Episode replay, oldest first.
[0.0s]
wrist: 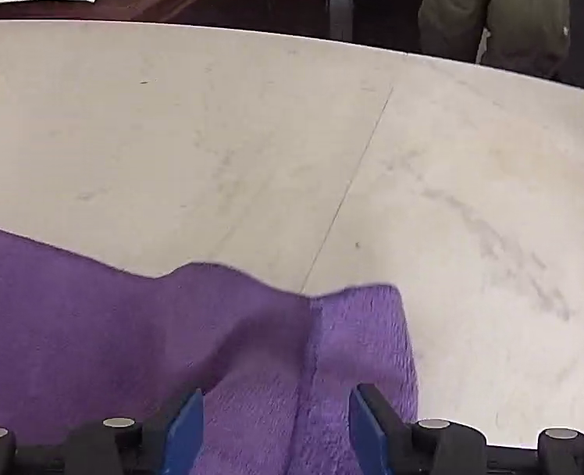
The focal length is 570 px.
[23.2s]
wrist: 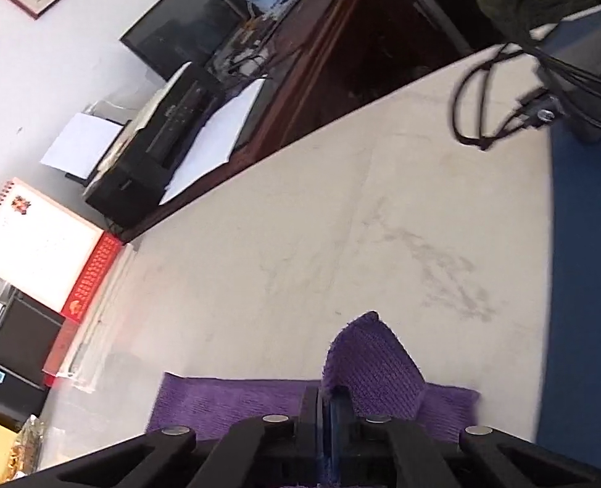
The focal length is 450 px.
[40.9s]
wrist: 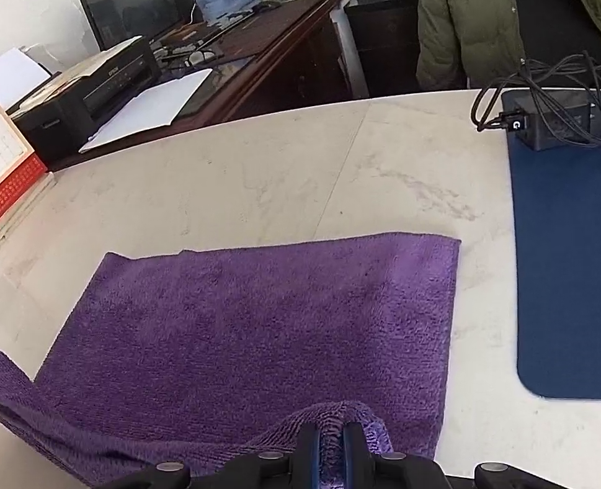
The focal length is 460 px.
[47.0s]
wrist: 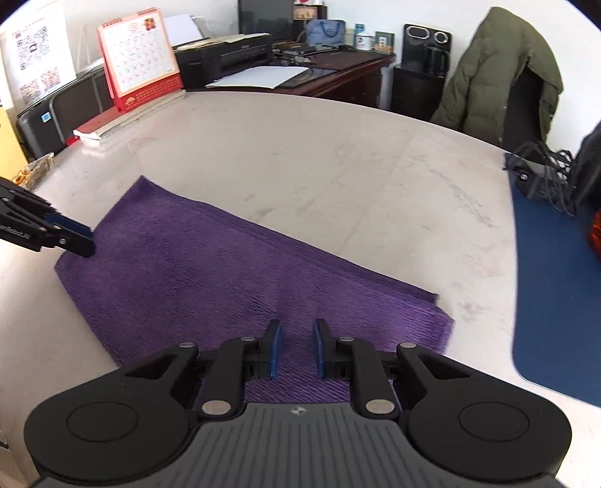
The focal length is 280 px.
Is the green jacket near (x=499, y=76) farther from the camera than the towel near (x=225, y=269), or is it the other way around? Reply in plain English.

Probably the green jacket.

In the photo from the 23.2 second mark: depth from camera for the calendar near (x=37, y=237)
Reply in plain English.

Approximately 71.7 centimetres.

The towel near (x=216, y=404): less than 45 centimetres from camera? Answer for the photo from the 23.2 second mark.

yes

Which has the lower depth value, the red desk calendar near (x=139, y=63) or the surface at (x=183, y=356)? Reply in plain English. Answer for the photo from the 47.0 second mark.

The surface at (x=183, y=356) sits closer.

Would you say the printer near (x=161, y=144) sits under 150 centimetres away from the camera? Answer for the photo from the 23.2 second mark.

yes

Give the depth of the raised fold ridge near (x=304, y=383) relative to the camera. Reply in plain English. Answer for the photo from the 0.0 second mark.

The camera is 22.2 centimetres from the raised fold ridge near (x=304, y=383).

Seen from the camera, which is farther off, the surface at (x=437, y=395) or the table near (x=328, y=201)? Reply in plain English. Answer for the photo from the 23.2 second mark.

The table near (x=328, y=201) is deeper.

